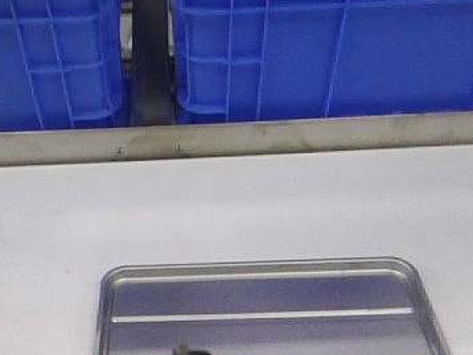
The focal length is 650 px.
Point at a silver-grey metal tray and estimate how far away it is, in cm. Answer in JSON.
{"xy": [323, 346], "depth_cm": 44.4}
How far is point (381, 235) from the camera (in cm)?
52.9
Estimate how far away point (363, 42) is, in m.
0.55
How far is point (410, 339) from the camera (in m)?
0.44
